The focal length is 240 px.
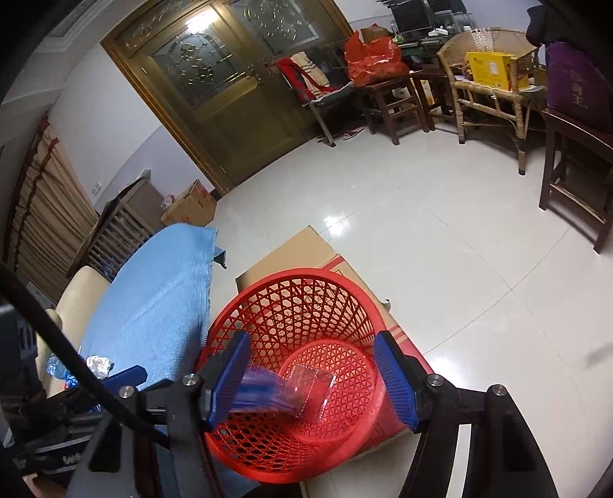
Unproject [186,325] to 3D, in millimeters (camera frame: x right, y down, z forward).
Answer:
(-159, 74, 271)

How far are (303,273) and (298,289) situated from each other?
2.8 cm

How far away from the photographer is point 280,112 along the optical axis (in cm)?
212.4

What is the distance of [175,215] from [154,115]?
1.171m

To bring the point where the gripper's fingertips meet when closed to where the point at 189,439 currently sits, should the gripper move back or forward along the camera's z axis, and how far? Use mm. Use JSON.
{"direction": "back", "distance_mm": 82}

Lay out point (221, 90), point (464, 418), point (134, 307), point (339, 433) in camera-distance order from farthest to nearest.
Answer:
point (221, 90) → point (134, 307) → point (339, 433) → point (464, 418)

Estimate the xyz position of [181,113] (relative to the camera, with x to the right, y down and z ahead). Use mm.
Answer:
(-1341, -1629, 1808)

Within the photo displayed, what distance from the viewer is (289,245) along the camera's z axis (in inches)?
21.52

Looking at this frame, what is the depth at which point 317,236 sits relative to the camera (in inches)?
20.72

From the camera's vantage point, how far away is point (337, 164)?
1697mm

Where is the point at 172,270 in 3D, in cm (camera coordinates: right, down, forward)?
(-25.2, 0.3, 38.3)

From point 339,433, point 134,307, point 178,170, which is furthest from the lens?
point 178,170

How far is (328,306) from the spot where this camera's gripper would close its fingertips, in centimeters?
16.8

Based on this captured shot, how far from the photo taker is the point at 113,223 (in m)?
1.648

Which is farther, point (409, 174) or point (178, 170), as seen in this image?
point (178, 170)

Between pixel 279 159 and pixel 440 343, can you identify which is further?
pixel 279 159

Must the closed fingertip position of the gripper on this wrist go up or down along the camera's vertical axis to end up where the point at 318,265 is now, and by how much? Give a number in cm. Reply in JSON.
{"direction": "up", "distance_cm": 4.4}

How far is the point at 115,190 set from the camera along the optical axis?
6.581ft

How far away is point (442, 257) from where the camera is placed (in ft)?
2.736

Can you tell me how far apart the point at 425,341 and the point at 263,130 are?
2.480m

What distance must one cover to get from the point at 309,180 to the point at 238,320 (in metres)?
1.622

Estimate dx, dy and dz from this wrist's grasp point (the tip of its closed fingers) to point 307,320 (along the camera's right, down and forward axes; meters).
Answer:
(-0.003, 0.037, 0.198)

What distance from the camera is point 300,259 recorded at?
0.503m

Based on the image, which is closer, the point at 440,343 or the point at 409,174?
the point at 440,343

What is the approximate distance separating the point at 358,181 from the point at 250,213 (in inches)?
36.52

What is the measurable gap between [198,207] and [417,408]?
2.409 metres

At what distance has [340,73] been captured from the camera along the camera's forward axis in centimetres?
179.6
